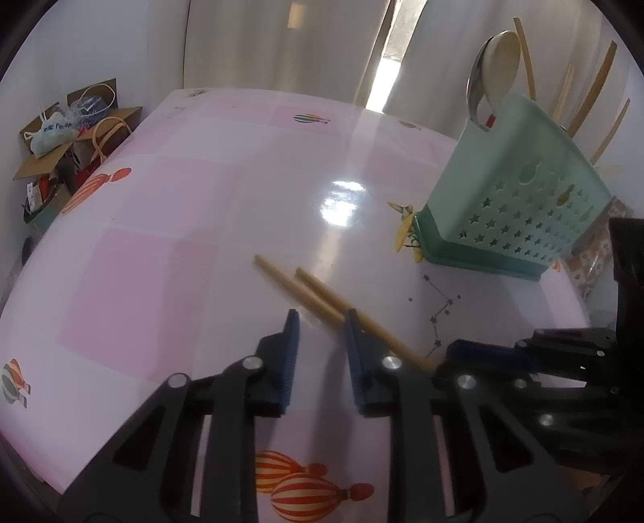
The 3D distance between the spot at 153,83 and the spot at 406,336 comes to 1079 millimeters.
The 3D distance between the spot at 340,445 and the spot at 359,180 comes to 218 millimeters.
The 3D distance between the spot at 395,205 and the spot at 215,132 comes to 216 millimeters.
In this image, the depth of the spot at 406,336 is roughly 135 millimeters.
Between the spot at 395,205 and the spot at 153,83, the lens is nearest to the spot at 395,205.
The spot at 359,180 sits 232 millimeters from the camera.
